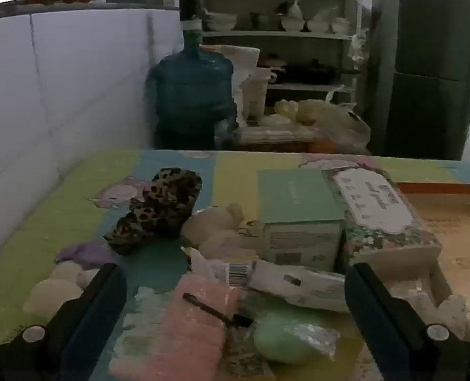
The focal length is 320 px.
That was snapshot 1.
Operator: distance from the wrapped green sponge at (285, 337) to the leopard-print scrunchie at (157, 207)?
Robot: 16.3 cm
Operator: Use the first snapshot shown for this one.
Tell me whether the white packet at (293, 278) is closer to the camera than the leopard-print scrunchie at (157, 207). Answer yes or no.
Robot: yes
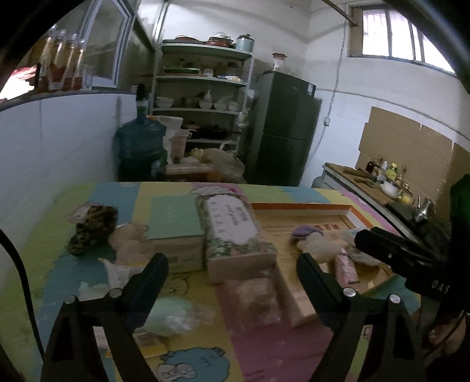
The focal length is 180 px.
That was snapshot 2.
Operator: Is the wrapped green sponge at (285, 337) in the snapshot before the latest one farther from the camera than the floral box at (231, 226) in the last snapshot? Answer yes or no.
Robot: no
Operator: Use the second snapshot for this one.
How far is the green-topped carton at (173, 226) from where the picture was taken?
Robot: 19.9 cm
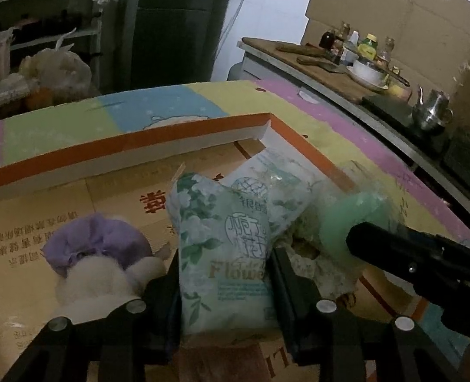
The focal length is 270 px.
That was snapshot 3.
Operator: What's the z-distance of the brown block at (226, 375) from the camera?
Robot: 9.9 cm
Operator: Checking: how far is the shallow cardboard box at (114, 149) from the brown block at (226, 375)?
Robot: 16.9 cm
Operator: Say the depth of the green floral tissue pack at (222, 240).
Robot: 10.0 cm
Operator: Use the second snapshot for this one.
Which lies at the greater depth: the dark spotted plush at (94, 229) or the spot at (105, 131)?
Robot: the spot at (105, 131)
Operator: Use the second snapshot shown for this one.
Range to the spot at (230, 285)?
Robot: 17.9 cm
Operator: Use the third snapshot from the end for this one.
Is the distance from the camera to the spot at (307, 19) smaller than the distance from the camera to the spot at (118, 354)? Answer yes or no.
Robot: no
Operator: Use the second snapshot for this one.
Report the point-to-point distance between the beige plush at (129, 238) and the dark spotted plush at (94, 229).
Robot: 5.3 cm
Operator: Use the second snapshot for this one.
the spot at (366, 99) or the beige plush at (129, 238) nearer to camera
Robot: the beige plush at (129, 238)
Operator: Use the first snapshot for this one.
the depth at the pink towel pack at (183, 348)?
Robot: 17.0 cm
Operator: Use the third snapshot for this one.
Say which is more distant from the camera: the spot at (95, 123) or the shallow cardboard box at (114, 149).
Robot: the spot at (95, 123)
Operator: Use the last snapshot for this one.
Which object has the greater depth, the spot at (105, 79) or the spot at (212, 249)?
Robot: the spot at (105, 79)
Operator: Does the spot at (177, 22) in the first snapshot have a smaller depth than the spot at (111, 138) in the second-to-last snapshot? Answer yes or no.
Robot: no
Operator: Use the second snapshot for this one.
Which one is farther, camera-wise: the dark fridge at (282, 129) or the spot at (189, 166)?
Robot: the dark fridge at (282, 129)
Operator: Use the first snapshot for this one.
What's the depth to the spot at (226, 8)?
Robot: 183.6 cm
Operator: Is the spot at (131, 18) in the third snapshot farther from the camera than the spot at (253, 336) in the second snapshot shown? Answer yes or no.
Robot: yes
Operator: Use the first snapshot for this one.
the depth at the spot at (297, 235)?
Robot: 24.6 cm
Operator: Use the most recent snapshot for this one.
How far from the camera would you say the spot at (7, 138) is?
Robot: 19.9 cm
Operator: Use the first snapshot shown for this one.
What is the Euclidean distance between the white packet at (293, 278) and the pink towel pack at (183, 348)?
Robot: 7.8 cm
